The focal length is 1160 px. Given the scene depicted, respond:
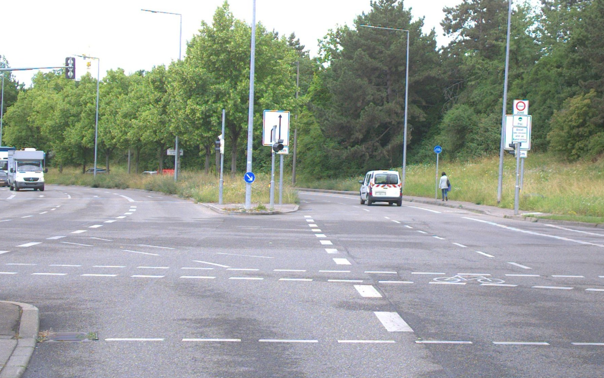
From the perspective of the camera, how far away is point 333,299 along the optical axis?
13793 millimetres

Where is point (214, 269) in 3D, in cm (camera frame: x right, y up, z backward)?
(-136, -124, -1803)

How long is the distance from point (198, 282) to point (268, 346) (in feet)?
19.0

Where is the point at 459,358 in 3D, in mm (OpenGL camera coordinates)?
(1295, -1384, -9581)

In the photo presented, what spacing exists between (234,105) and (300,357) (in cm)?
5220

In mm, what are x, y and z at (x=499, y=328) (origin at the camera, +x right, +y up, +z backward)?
(1944, -1360, -11441)

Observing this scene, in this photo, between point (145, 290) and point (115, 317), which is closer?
point (115, 317)

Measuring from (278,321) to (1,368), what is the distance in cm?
371

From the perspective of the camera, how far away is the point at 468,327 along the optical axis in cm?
1142

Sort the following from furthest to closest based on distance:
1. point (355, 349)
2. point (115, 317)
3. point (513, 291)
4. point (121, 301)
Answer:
point (513, 291) → point (121, 301) → point (115, 317) → point (355, 349)

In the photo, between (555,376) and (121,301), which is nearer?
(555,376)

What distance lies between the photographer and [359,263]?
780 inches

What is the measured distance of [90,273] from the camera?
16865 millimetres

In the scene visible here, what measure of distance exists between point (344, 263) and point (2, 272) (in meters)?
5.84

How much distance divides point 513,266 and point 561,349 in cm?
972

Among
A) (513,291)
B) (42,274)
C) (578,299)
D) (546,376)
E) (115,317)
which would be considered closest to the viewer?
(546,376)

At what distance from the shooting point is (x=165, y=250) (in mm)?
22243

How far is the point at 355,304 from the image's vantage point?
13.3m

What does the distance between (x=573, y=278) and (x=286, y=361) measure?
9.08 m

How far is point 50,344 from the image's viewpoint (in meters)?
10.2

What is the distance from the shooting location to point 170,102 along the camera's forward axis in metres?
77.0

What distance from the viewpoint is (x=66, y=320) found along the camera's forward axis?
1153cm

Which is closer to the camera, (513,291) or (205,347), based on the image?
(205,347)
